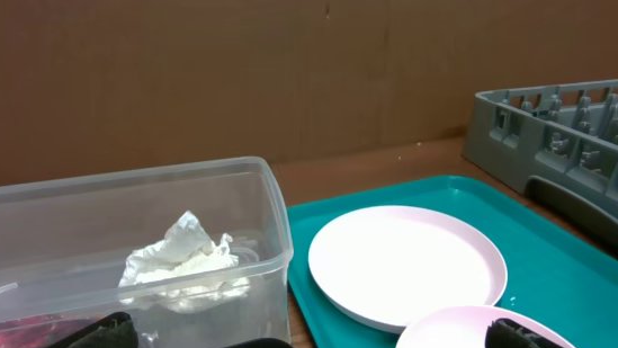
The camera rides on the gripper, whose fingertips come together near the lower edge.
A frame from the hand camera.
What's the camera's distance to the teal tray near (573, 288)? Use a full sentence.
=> In camera coordinates, the teal tray has a depth of 0.335 m.
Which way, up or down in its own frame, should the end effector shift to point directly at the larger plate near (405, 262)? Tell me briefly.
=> Move down.
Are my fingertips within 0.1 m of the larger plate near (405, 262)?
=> no
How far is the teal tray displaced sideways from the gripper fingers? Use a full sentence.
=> Seen from the wrist camera, the teal tray is offset from the fingertips by 0.241 m right.
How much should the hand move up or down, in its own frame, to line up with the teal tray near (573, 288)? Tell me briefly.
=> It's 0.146 m down in the gripper's frame.
